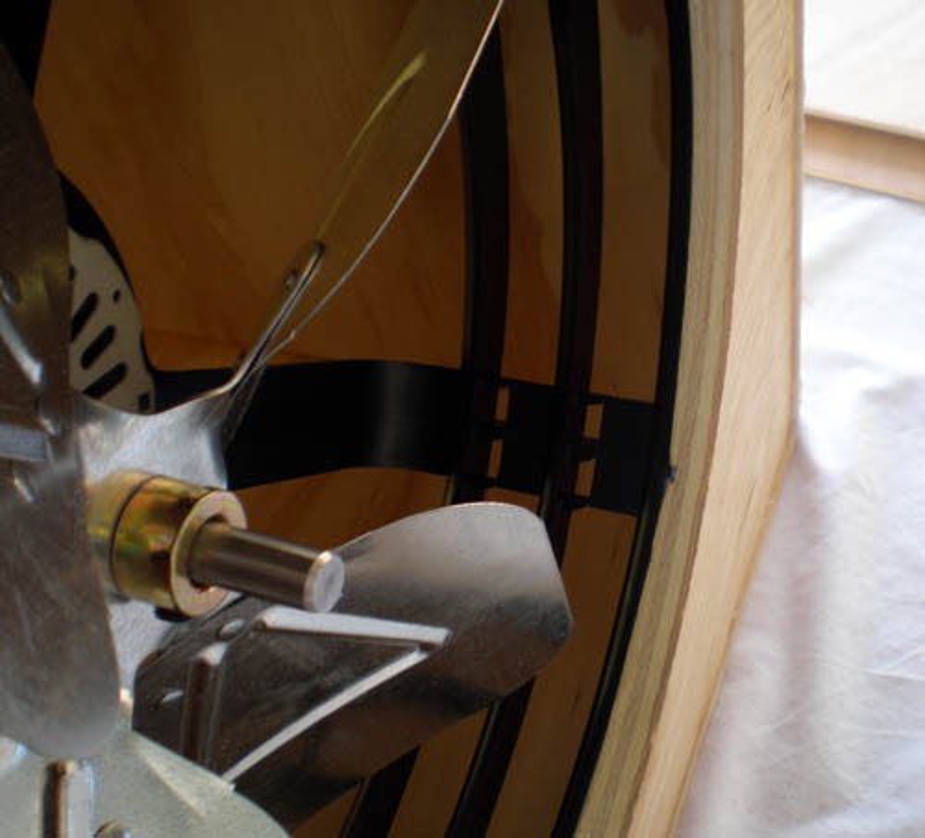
[INFO] the metal shaft aperture needed (cm): 1.4
[INFO] depth at the metal shaft (cm): 44.8
